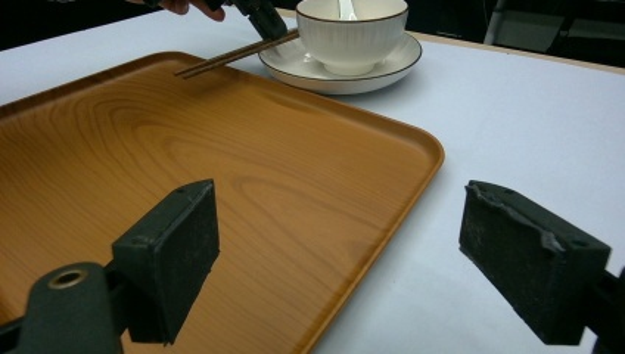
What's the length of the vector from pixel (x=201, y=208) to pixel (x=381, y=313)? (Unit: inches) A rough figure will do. 5 inches.
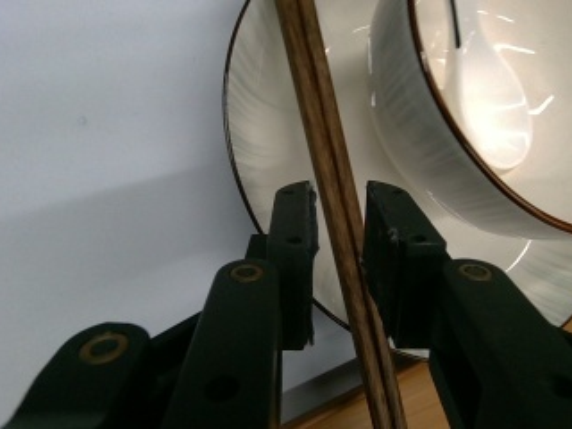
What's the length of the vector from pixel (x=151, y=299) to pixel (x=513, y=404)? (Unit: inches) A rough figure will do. 5 inches.
